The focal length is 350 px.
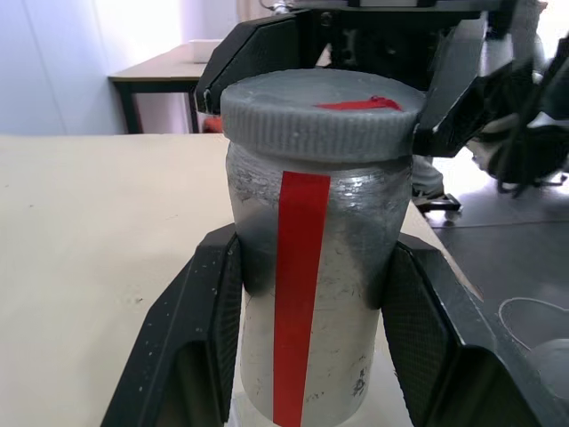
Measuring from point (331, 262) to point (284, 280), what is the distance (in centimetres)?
1.2

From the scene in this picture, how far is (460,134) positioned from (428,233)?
0.935ft

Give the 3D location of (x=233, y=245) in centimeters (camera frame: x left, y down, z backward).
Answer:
(1.2, 0.7, -8.4)

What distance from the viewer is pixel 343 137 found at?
62mm

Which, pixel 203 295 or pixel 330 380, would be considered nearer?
pixel 203 295

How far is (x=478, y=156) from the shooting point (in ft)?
1.00

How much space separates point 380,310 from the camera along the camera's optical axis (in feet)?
0.31

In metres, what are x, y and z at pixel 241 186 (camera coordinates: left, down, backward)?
(0.009, -0.006, -0.076)

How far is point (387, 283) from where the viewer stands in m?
0.09

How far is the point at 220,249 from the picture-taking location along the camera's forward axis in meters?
0.08

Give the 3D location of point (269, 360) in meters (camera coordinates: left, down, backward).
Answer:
(0.004, 0.039, -0.093)

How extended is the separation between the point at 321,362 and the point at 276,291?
0.03m

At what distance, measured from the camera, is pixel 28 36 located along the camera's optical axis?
801 mm

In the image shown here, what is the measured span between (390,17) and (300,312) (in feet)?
0.33

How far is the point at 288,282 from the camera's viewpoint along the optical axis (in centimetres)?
7.9

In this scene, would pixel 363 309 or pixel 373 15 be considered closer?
pixel 363 309

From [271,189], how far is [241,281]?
0.03 m

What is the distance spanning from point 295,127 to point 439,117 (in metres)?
0.03

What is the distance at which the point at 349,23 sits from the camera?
125mm

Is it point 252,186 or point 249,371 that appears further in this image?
point 249,371

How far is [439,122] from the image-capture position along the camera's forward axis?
0.205ft
